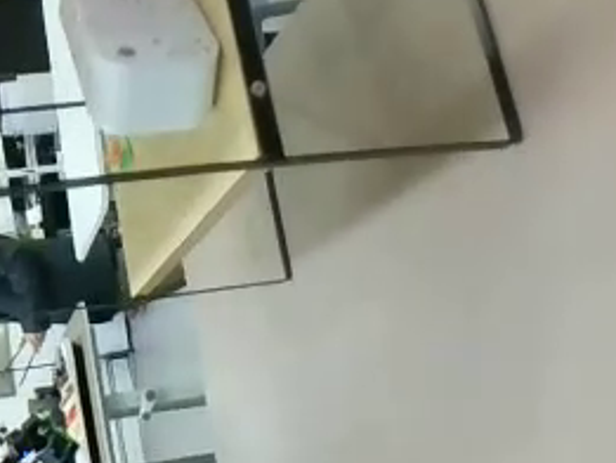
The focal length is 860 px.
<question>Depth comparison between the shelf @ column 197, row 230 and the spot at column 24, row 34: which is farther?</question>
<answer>spot at column 24, row 34</answer>
